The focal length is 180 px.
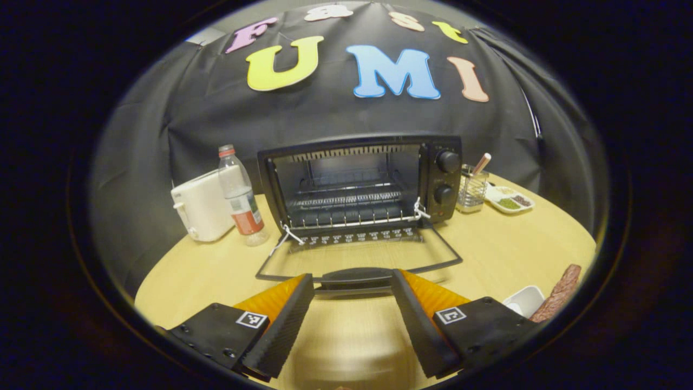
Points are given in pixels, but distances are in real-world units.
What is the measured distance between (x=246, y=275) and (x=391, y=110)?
2.245 feet

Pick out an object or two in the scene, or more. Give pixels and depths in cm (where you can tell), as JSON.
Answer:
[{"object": "white toaster", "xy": [200, 206], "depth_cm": 30.1}, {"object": "plastic bottle", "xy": [241, 195], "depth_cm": 29.2}, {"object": "wooden table", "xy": [520, 249]}, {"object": "black electric oven", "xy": [357, 184]}, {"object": "wire holder", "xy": [471, 189]}, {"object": "white dish", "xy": [522, 300]}]

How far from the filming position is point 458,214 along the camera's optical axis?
355 mm

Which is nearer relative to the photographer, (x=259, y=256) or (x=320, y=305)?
(x=320, y=305)

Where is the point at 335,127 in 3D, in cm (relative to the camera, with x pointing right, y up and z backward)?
(-3.8, 28.5, -55.9)

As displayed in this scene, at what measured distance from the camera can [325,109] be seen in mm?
529

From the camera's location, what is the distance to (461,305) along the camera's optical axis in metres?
0.06

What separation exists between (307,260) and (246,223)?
155 millimetres

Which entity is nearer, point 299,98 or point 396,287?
point 396,287

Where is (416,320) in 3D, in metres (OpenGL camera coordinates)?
(0.039, -0.076, -0.067)

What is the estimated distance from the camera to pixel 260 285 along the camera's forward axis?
226 mm

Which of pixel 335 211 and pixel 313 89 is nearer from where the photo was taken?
pixel 335 211

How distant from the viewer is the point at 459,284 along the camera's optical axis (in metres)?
0.18

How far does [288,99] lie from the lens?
19.84 inches

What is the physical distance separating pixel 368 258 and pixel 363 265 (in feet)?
0.06

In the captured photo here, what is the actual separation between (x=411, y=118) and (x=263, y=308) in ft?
2.27

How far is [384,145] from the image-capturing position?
0.823ft

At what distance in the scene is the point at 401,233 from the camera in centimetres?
32.5
